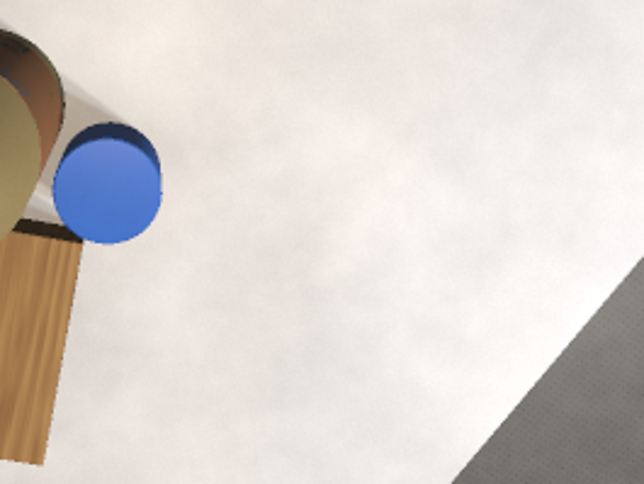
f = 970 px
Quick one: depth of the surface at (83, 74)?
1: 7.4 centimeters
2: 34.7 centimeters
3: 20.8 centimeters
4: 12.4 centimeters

2

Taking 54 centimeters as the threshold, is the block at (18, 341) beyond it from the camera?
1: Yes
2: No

2

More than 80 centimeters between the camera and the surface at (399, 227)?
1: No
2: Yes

1

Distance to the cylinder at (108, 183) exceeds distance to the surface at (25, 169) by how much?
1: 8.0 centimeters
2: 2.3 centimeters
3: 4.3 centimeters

1

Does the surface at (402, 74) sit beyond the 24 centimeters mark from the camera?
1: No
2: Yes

2

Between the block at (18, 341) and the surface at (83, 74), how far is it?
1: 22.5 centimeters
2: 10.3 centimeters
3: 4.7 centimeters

2

